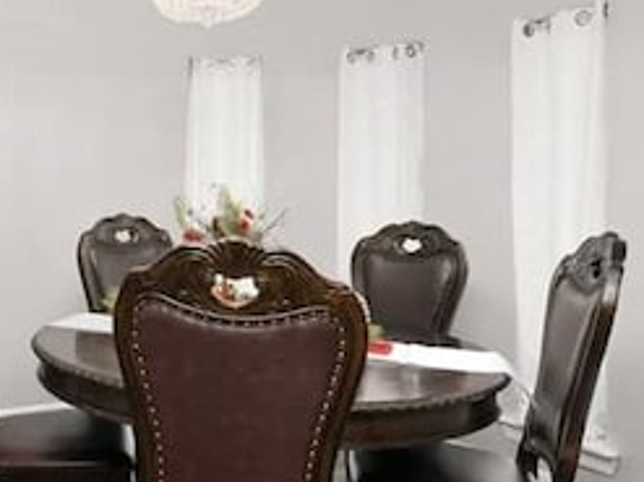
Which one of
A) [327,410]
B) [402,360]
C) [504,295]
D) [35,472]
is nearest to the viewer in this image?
[327,410]

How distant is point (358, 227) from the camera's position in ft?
13.5

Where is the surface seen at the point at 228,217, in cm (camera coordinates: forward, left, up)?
(231, 31, 8)

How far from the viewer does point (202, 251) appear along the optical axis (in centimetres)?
143

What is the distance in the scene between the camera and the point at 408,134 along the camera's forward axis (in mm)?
3951

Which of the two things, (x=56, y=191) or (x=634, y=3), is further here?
(x=56, y=191)

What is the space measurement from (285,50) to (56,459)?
292 cm

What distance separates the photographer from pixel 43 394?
3.95m

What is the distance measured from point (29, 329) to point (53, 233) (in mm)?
573

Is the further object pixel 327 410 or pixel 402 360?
pixel 402 360

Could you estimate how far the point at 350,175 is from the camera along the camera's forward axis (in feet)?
13.6

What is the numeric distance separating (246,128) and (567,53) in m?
1.77

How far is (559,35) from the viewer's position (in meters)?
3.33

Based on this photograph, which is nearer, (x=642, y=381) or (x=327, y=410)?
(x=327, y=410)

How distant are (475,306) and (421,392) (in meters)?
1.83

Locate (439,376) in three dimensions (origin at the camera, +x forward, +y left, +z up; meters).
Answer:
(2.23, -0.30, -0.38)

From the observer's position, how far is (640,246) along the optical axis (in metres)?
3.14

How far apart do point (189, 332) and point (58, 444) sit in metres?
1.00

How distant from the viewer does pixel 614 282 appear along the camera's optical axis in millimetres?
2011

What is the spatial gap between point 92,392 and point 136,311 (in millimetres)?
559

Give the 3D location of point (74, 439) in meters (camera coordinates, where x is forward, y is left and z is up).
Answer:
(2.20, 0.79, -0.64)

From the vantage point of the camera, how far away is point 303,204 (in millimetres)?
4311

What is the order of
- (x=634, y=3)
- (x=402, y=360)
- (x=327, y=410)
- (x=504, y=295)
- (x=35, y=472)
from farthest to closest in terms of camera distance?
(x=504, y=295) → (x=634, y=3) → (x=402, y=360) → (x=35, y=472) → (x=327, y=410)
